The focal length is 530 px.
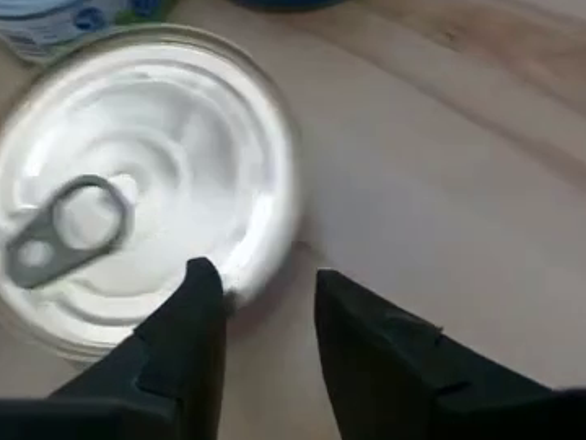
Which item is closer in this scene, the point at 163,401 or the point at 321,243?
the point at 163,401

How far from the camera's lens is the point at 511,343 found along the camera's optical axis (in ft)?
0.48

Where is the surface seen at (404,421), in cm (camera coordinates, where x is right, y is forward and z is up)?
(1.3, 6.9, -2.5)

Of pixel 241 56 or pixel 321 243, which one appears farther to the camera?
pixel 321 243

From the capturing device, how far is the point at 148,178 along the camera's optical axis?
0.12m

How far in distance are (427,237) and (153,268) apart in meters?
0.08

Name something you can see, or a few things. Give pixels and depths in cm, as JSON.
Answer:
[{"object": "gold-topped tin", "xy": [124, 180], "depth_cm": 12.1}]

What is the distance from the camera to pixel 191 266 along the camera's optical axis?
0.355ft

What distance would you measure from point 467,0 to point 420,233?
0.270ft

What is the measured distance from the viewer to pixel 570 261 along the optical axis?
0.501 feet

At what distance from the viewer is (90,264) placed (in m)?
0.12

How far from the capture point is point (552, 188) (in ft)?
0.52

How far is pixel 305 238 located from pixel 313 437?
54 millimetres

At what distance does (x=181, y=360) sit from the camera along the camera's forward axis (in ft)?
0.22

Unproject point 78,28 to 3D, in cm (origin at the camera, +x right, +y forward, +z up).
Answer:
(-7.1, 16.8, 6.4)

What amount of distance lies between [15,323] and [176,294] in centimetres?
5.0

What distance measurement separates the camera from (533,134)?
0.541ft

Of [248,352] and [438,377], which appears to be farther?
[248,352]
